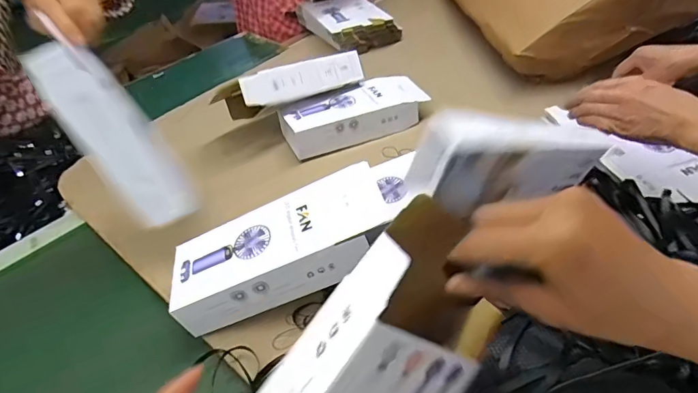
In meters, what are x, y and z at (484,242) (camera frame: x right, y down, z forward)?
(0.070, 0.024, 0.222)

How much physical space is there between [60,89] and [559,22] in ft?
2.493

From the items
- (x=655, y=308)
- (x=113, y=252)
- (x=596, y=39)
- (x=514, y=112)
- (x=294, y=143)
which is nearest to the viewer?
(x=655, y=308)

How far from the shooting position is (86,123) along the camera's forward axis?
460 millimetres

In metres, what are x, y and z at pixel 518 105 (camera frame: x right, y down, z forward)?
(0.365, -0.196, 0.931)

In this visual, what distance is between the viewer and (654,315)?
207 millimetres

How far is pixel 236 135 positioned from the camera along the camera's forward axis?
0.693 metres

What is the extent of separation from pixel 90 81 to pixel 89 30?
2.88 inches

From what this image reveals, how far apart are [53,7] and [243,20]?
2.844 feet

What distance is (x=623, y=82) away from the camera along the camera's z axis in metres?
0.503

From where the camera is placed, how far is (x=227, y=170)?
2.235 ft

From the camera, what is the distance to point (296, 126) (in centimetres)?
69.2

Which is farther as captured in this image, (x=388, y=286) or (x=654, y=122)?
(x=654, y=122)

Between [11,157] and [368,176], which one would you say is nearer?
[368,176]

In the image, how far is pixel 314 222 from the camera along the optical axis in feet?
1.551

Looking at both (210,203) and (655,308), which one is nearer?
(655,308)

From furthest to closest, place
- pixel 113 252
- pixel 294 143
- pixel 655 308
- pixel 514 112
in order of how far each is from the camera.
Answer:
1. pixel 514 112
2. pixel 294 143
3. pixel 113 252
4. pixel 655 308

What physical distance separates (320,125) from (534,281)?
1.726 feet

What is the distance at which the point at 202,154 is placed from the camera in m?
0.665

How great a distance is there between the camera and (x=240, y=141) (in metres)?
0.697

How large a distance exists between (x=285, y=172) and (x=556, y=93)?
589 millimetres

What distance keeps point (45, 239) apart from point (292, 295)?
17.28 inches

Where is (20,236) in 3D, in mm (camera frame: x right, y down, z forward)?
(-516, 63, 679)
